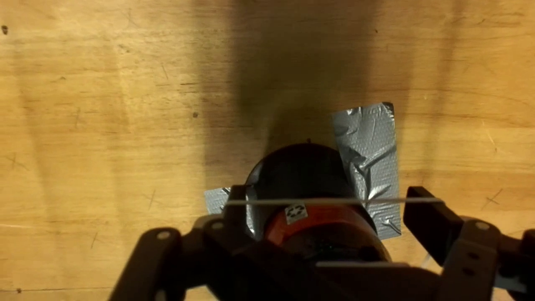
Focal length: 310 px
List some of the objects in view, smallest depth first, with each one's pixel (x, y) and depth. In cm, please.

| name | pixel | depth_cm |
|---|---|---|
| black and red round object | [316, 228] | 16.2 |
| silver duct tape | [365, 137] | 25.2 |
| silver duct tape | [215, 199] | 26.4 |

